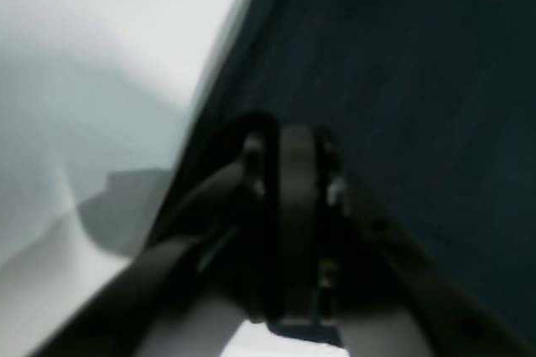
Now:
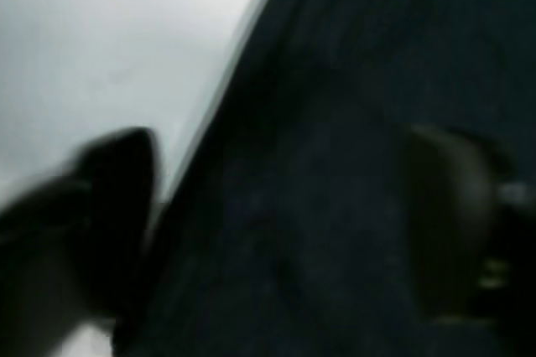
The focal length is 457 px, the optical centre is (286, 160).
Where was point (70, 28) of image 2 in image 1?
out of view
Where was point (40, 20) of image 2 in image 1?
out of view
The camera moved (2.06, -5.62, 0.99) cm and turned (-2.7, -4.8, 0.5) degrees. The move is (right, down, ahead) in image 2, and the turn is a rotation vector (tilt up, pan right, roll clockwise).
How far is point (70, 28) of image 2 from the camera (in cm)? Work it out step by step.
In image 1: out of view, so can't triangulate
Estimated depth ~ 17.1 cm
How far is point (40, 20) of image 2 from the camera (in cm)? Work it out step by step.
In image 1: out of view, so can't triangulate
Estimated depth ~ 16.9 cm
